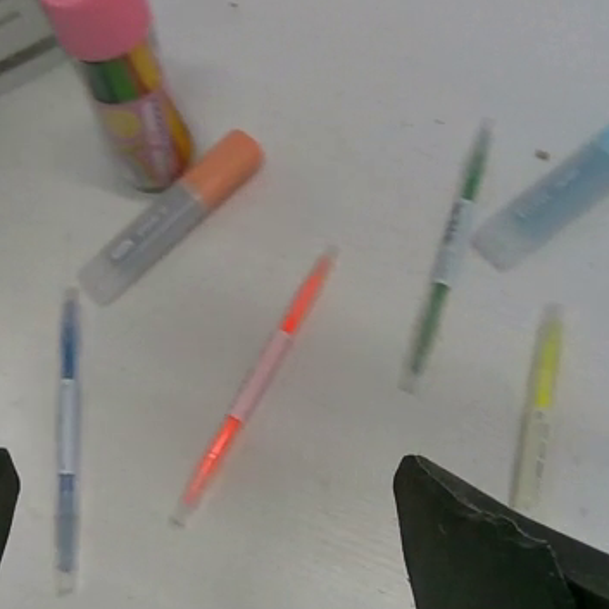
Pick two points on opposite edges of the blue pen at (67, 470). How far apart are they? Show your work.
Real size ≈ 15.4 cm
Edges: (67, 292), (67, 592)
Apparent size = 592 - 292 = 300 px
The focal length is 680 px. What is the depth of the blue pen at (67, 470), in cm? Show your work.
Distance from the camera = focal length · real size / apparent size = 680 · 15.4 / 300 = 34.9 cm
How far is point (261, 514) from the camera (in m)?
0.304
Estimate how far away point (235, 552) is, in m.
0.301
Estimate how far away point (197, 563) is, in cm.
30.2
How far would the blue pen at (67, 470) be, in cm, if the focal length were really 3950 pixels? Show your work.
Distance from the camera = focal length · real size / apparent size = 3950 · 15.4 / 300 = 202.8 cm
